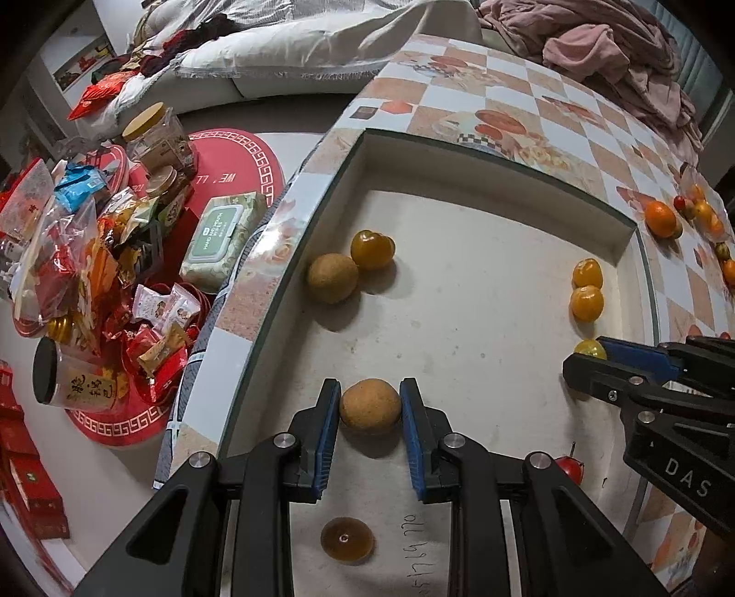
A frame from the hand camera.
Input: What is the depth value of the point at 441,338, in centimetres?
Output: About 14.0 cm.
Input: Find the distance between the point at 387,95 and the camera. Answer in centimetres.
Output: Approximately 22.8 cm.
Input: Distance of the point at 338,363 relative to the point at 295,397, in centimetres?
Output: ~2.8 cm
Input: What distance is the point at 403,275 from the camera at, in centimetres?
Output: Estimated at 15.3 cm.
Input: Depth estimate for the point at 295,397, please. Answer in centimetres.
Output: Somewhere near 13.3 cm.
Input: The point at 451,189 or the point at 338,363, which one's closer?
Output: The point at 338,363 is closer to the camera.
